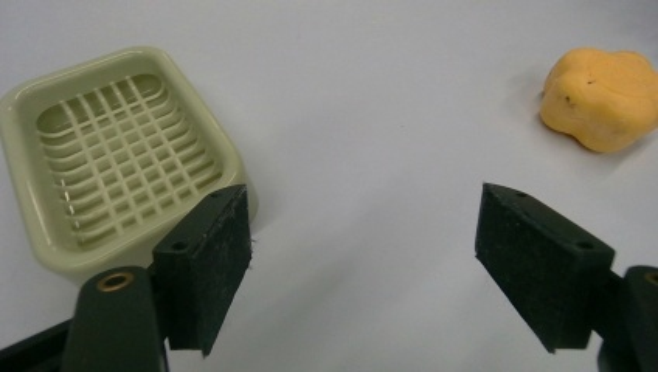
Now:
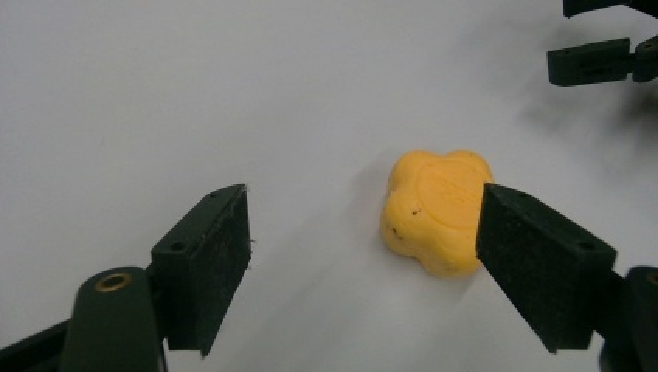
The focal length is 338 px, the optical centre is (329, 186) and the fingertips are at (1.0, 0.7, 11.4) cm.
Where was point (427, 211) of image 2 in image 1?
[600, 83]
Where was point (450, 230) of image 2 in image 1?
[623, 97]
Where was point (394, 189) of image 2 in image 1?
[561, 75]
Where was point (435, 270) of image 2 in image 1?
[598, 138]
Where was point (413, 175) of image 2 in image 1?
[584, 60]
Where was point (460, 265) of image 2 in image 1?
[630, 126]
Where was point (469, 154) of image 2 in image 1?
[634, 53]
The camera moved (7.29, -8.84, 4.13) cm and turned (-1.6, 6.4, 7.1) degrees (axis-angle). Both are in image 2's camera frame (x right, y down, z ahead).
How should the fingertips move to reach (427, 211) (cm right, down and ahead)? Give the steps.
Match in image 1: (600, 83)
Lens distortion: small
Without the rotation = (600, 83) rotated by (1.6, -6.4, -7.1) degrees = (531, 52)
Disparity in y = 52 − 211 = -159 px
Pixels from centre = 52 − 186 = -134 px
Depth = (focal length × move down − pixels from centre × move ahead) ÷ disparity = (338 × (-8.84) − (-134) × 4.13) ÷ (-159) = (-2987.92 − (-553.42)) ÷ (-159) = -2434.5 ÷ (-159) = 15.3 cm
Right of the camera = (x − centre x) × depth ÷ focal length = (427 − 329) × 15.3 ÷ 338 = 4.4 cm
Down from the camera = (y − centre y) × depth ÷ focal length = (211 − 186) × 15.3 ÷ 338 = 1.1 cm
Offset = (right, down, depth) − fingertips = (4.4, 1.1, 15.3) − (1.0, 0.7, 11.4) = (3.4, 0.4, 3.9) cm
Would the fingertips close on that exact spot? no
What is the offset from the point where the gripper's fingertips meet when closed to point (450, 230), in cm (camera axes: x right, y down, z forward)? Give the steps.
Match in image 1: (623, 97)
Lens distortion: small
Without the rotation = (623, 97) rotated by (1.6, -6.4, -7.1) degrees = (552, 64)
Disparity in y = 64 − 230 = -166 px
Pixels from centre = 64 − 186 = -122 px
Depth = (focal length × move down − pixels from centre × move ahead) ÷ disparity = (338 × (-8.84) − (-122) × 4.13) ÷ (-166) = (-2987.92 − (-503.86)) ÷ (-166) = -2484.06 ÷ (-166) = 15.0 cm
Right of the camera = (x − centre x) × depth ÷ focal length = (450 − 329) × 15.0 ÷ 338 = 5.4 cm
Down from the camera = (y − centre y) × depth ÷ focal length = (230 − 186) × 15.0 ÷ 338 = 2.0 cm
Offset = (right, down, depth) − fingertips = (5.4, 2.0, 15.0) − (1.0, 0.7, 11.4) = (4.4, 1.3, 3.6) cm
Would the fingertips close on that exact spot? no
